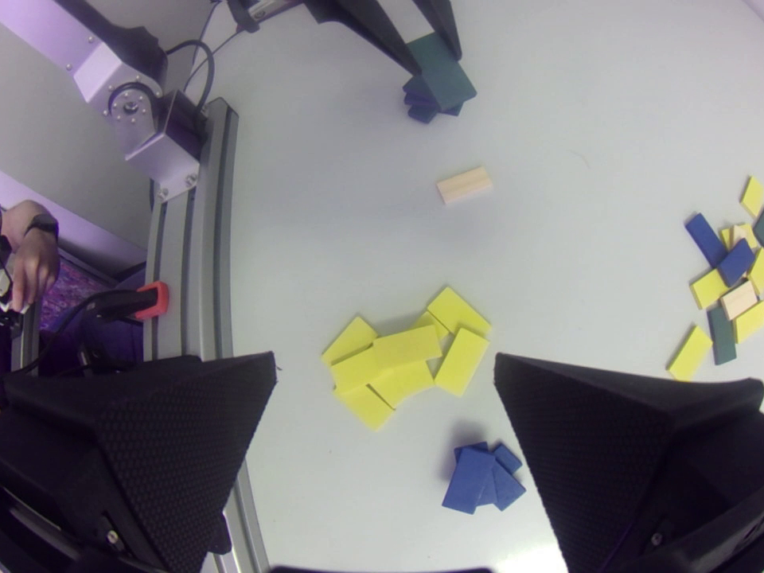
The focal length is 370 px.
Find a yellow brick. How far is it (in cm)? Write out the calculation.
Position in the image: (454, 375)
Opposite edges: (446, 390), (475, 333)
Apparent size = √((475 - 446)² + (390 - 333)²) = 64 px
True size ≈ 4.2 cm
Distance from the camera = focal length · true size / apparent size = 370 · 4.2 / 64 = 24.3 cm
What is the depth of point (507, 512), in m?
0.195
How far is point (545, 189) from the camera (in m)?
0.257
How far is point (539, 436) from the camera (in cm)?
8.0
